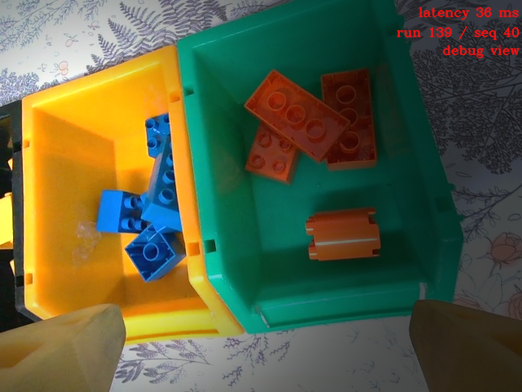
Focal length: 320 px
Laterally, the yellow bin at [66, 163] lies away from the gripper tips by 14 centimeters left.
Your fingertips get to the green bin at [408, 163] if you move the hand 7 centimeters right, 2 centimeters up and 9 centimeters forward.
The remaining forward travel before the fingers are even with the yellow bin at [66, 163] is 15 centimeters.
